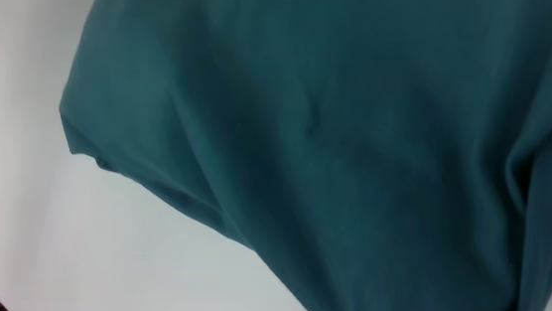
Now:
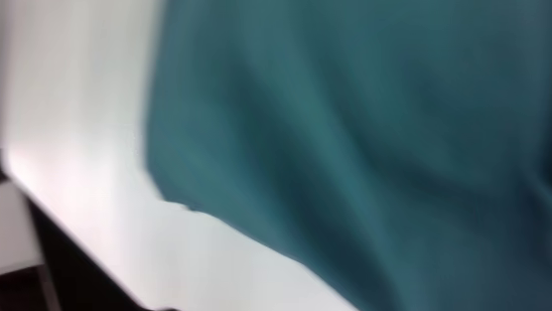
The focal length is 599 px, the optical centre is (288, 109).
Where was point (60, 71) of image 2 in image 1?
out of view
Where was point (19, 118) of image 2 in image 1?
out of view
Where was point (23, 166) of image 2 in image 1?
out of view
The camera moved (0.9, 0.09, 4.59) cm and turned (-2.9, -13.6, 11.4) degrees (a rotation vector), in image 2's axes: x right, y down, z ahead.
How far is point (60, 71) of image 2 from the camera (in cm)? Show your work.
In image 1: out of view, so can't triangulate
Estimated depth ~ 57.6 cm
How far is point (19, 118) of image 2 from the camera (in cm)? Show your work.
In image 1: out of view, so can't triangulate
Estimated depth ~ 67.9 cm
